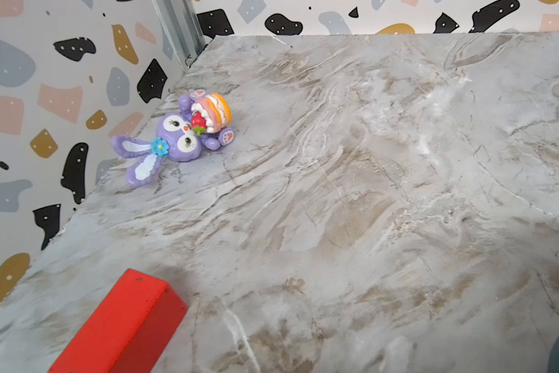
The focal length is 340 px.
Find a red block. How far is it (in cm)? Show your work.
Position in the image: (107, 360)
Edges: (89, 318), (157, 360)
Span in pixels = √((157 − 89)² + (360 − 318)²) = 80 px
Real span ≈ 3.9 cm
Distance = focal length × real span ÷ span in pixels = 340 × 3.9 ÷ 80 = 16.6 cm
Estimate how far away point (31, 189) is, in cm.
29.6
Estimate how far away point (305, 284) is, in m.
0.202
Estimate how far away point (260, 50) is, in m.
0.400
